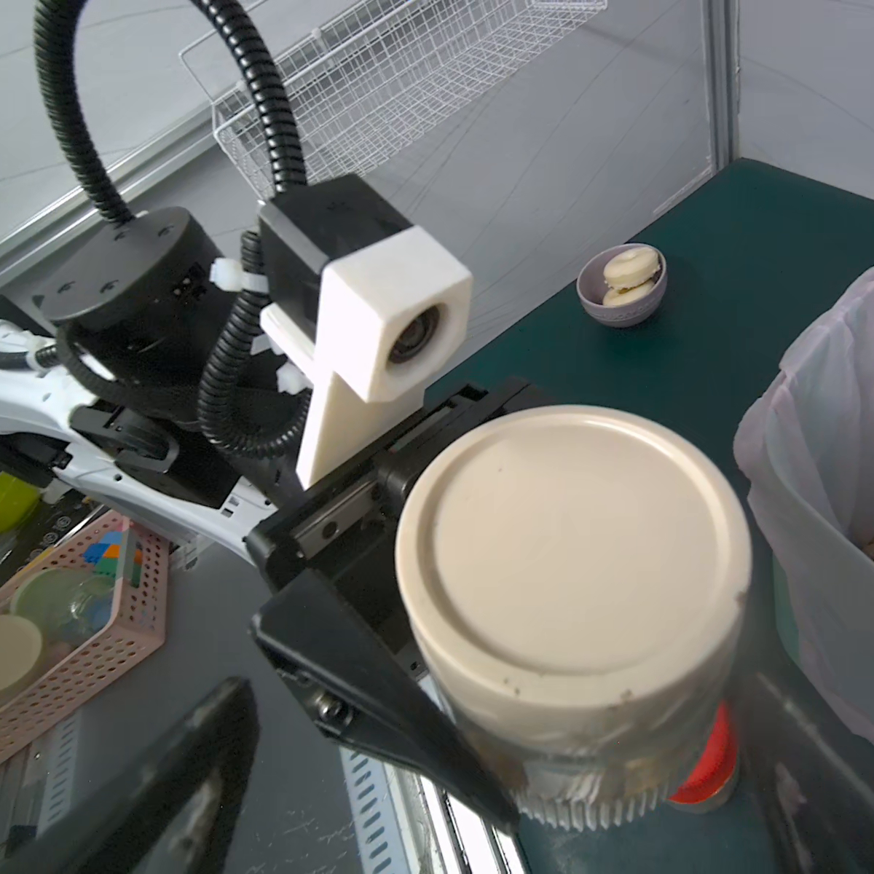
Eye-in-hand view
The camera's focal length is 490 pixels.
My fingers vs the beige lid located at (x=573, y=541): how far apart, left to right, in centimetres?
1.7 cm right
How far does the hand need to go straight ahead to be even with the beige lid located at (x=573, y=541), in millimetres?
23 mm
